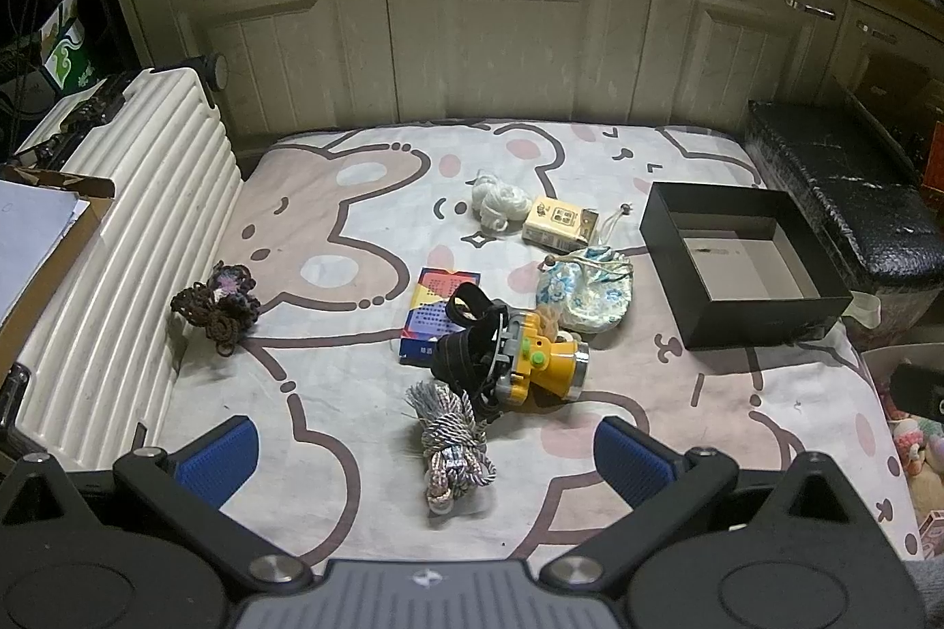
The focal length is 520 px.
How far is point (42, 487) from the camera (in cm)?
7.6
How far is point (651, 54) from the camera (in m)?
0.571
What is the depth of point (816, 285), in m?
0.461
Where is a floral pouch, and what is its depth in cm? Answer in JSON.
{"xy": [588, 289], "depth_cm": 47.1}
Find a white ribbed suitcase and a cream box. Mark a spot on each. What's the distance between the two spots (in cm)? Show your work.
White ribbed suitcase: pixel (134, 242), depth ~ 41.4 cm
Cream box: pixel (561, 221), depth ~ 53.1 cm
Offset across the image ~ 40.9 cm
Depth offset = 53.1 - 41.4 = 11.7 cm
Distance = sqrt(offset across the image**2 + depth offset**2) = sqrt(40.9**2 + 11.7**2) = 42.5 cm
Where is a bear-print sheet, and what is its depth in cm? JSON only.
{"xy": [359, 242], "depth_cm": 56.6}
